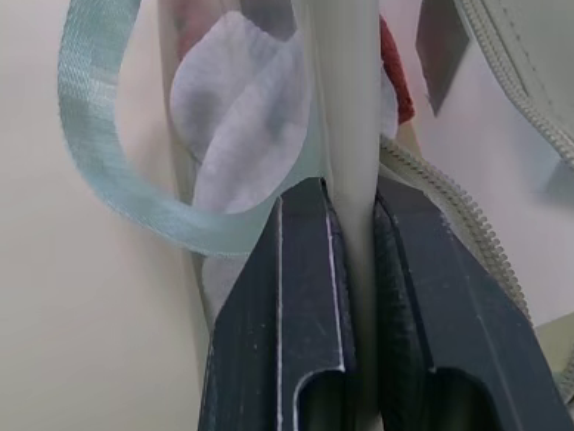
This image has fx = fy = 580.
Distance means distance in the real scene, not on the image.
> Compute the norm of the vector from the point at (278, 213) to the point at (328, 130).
About 1.5 cm.
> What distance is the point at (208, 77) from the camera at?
About 18.3 cm from the camera.
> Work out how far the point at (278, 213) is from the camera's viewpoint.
7.6 cm from the camera.
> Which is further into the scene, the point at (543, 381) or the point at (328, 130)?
My answer is the point at (328, 130).
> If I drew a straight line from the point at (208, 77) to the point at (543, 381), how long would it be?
Estimated: 14.7 cm.
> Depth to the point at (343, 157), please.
Roughly 8.0 cm from the viewpoint.
